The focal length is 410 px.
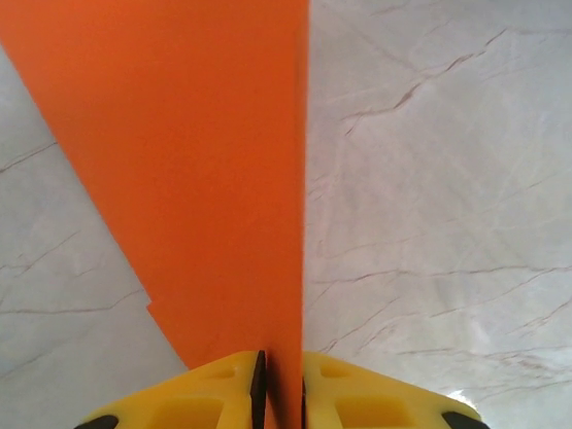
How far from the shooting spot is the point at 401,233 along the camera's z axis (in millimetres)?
125

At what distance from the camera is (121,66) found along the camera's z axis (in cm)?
12.3

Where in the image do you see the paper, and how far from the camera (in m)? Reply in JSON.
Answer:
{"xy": [188, 156], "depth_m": 0.120}

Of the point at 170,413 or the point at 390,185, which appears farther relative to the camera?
the point at 390,185

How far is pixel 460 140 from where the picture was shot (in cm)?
13.3

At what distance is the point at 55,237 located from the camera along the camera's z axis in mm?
113

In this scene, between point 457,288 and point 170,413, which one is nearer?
point 170,413

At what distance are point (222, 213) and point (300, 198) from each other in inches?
0.92

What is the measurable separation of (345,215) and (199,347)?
0.057 metres

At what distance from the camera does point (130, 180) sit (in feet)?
0.383

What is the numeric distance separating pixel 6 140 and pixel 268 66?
81 mm

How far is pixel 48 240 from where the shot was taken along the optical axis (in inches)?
4.42

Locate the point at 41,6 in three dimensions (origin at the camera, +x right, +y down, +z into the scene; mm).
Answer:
(-75, -64, 122)

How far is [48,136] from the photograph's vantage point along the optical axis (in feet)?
0.384

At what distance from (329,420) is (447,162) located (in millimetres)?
97

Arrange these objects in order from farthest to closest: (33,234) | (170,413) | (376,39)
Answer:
(376,39) > (33,234) > (170,413)

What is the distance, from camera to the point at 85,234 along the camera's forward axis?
11.4 cm

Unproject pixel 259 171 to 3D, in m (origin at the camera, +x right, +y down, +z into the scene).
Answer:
(-0.008, -0.013, 0.121)
